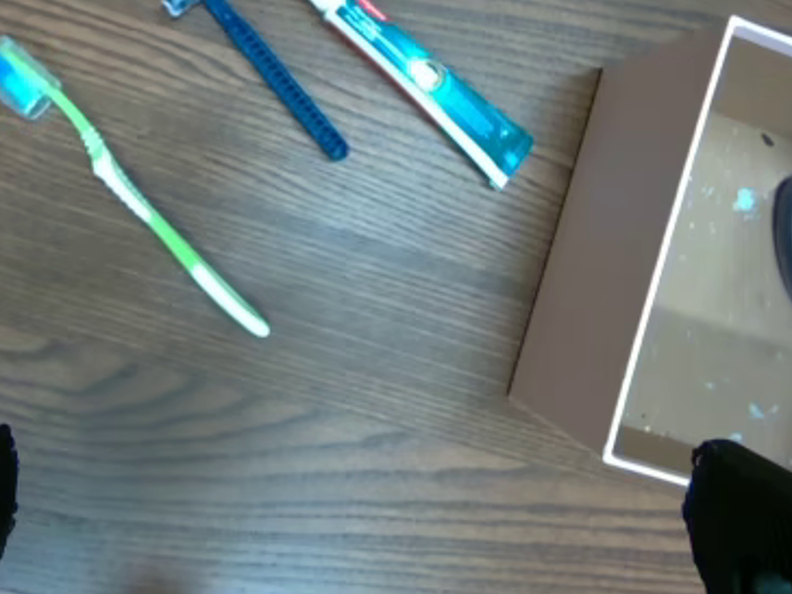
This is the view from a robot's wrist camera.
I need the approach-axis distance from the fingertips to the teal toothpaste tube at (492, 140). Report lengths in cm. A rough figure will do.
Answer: 27 cm ahead.
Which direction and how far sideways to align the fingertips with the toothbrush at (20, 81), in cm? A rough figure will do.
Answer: Maybe 15 cm left.
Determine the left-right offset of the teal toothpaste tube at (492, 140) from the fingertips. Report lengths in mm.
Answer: Looks like 74 mm right.
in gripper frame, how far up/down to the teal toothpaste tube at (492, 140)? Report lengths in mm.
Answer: Move 52 mm down.
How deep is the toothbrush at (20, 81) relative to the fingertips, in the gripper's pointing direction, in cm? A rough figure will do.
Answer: 25 cm along the approach axis.
